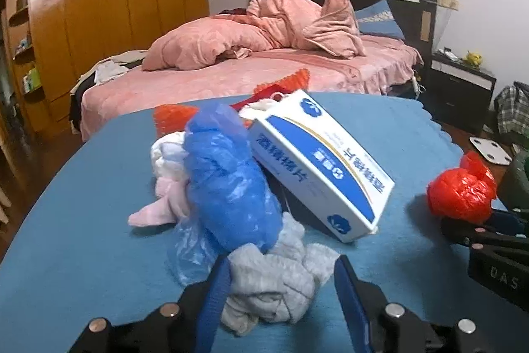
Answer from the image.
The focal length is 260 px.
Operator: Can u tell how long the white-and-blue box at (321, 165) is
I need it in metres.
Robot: 0.104 m
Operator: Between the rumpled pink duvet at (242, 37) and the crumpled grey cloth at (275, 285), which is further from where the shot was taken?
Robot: The rumpled pink duvet
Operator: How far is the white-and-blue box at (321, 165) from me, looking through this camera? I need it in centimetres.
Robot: 15.6 cm
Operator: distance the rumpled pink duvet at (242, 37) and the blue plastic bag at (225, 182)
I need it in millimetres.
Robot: 1031 mm
